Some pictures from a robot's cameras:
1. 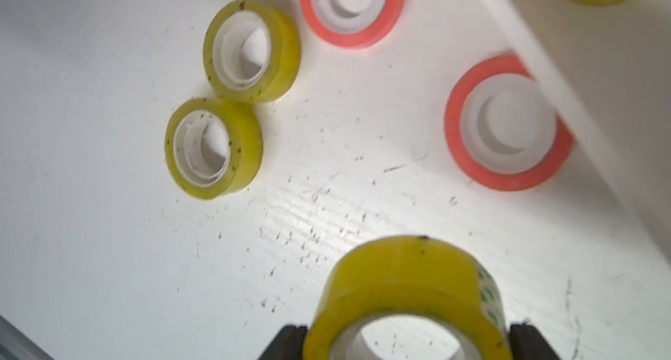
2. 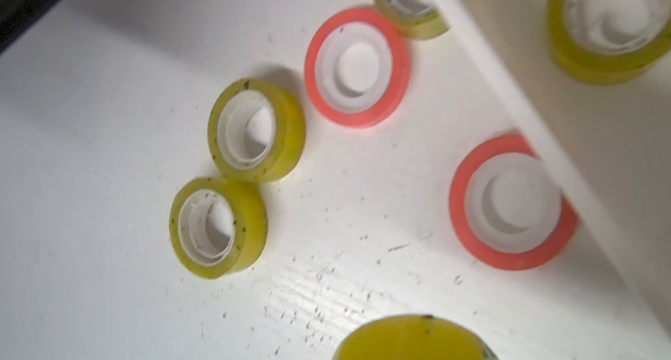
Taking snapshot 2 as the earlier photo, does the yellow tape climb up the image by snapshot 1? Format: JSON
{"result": "yes"}
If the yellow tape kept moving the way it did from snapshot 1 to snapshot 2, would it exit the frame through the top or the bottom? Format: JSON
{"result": "the bottom"}
